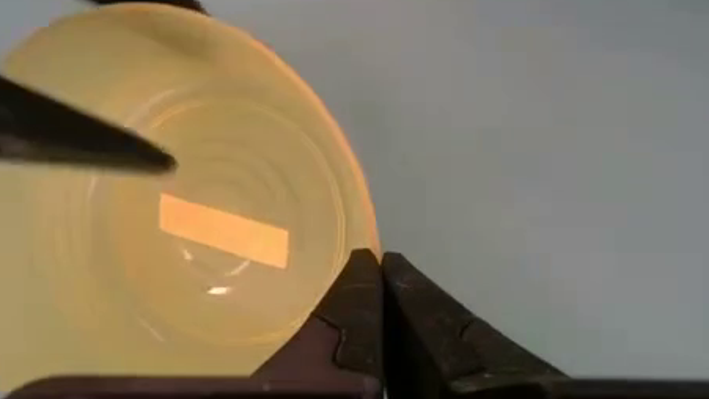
So how far away from us is the surface at <480, 129> in this picture? Reply in plain English.
The depth of the surface at <480, 129> is 23.3 centimetres.
So how far away from us is the surface at <376, 124> in this picture? Reply in plain English.
The depth of the surface at <376, 124> is 24.6 centimetres.
So how far away from us is the surface at <167, 396> in this picture? Reply in plain English.
The depth of the surface at <167, 396> is 3.4 centimetres.
So how far away from us is the surface at <44, 156> in this picture? Reply in plain English.
The depth of the surface at <44, 156> is 11.7 centimetres.
So how far away from us is the surface at <404, 99> in this picture? Reply in plain English.
The depth of the surface at <404, 99> is 24.5 centimetres.
So how far away from us is the surface at <87, 228> in this picture? Reply in plain English.
The depth of the surface at <87, 228> is 16.0 centimetres.
What's the spatial distance between the surface at <480, 129> and the surface at <167, 396>? Reply in plain English.
The straight-line distance between the surface at <480, 129> and the surface at <167, 396> is 21.5 centimetres.
